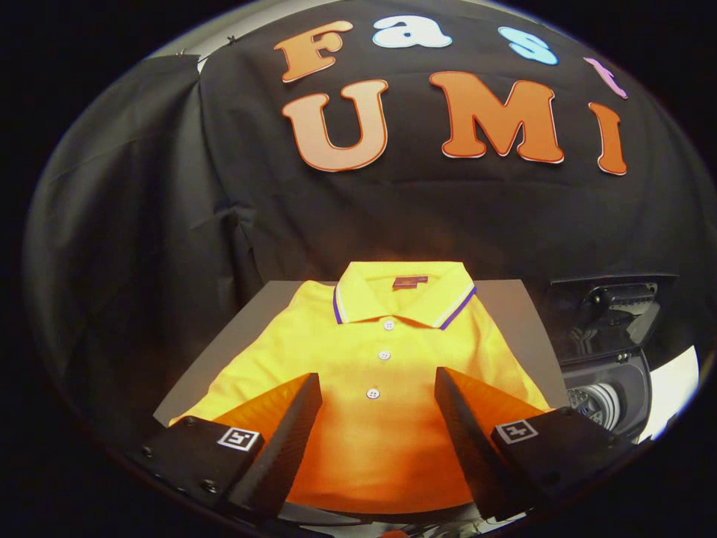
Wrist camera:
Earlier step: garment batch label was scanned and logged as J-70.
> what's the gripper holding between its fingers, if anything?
nothing gripped
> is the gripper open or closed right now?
The gripper is open, with a wide gap between its two fingers.
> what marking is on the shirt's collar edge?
The collar has white and purple-blue stripes along its edge.
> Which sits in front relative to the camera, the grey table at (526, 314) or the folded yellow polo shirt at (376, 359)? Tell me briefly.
The folded yellow polo shirt.
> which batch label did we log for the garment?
The garment batch label was logged as J-70.
